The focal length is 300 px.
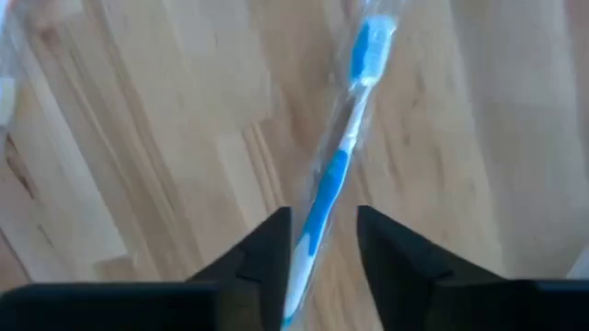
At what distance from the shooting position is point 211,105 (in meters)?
0.162

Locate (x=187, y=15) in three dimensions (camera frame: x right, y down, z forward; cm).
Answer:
(-5.8, -7.7, 15.2)

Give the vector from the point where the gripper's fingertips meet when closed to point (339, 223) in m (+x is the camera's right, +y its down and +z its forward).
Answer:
(0.012, 0.014, 0.058)

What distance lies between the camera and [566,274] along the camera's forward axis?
6.03 inches

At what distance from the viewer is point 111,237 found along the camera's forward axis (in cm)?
19.3

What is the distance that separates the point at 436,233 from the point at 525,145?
0.060 metres

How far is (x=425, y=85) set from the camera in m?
0.143

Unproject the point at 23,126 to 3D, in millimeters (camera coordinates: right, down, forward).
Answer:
(-171, -24, 182)

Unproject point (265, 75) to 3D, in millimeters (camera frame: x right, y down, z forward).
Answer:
(-18, -46, 154)

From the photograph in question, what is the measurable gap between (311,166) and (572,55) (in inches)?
5.07

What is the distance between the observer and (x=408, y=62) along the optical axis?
14.2cm

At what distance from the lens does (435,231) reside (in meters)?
0.159

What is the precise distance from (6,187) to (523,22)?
0.310 metres

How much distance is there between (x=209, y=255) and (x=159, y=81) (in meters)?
0.107

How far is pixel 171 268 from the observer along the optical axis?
191 mm

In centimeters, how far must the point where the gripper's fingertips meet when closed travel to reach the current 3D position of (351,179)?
5.4

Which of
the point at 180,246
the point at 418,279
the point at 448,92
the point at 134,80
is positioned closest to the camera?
the point at 418,279

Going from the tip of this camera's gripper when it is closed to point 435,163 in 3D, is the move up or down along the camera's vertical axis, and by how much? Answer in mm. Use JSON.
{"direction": "up", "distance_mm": 20}

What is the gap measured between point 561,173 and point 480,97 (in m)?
0.055

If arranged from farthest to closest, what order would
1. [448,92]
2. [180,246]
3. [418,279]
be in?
[180,246] → [448,92] → [418,279]

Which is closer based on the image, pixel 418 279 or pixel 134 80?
pixel 418 279

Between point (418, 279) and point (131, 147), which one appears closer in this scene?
point (418, 279)

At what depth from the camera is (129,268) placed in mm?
196

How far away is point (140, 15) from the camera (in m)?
0.156

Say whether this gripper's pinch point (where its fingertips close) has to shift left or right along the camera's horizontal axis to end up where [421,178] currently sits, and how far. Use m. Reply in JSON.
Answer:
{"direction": "right", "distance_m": 0.053}

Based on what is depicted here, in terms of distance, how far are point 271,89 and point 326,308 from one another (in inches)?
5.25

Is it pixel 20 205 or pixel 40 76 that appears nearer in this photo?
pixel 40 76
